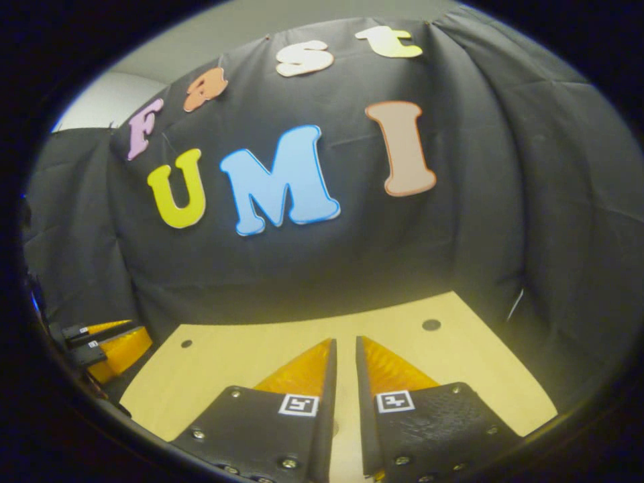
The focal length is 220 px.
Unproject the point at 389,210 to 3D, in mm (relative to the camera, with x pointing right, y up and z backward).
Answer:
(172, 92, -547)

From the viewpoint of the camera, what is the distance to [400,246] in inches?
22.58

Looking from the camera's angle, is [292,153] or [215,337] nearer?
[292,153]

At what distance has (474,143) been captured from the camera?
44.6 centimetres

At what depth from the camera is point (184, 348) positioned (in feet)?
1.892

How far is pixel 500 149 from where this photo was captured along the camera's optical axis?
42.7cm

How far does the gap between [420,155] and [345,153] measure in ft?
0.630

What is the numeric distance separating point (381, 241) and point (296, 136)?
38.8cm

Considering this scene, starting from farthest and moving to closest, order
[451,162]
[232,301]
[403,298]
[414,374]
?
[232,301]
[403,298]
[451,162]
[414,374]

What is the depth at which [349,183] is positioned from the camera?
0.538 meters

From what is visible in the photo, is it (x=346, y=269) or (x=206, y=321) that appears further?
(x=206, y=321)

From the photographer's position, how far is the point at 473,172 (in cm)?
47.1

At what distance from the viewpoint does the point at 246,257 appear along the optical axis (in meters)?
0.645

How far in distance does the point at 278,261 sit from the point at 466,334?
0.552 m

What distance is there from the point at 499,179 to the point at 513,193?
71 millimetres

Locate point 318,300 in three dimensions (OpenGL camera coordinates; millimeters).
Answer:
(-10, -202, -649)

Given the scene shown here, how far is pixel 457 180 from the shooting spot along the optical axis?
496 millimetres
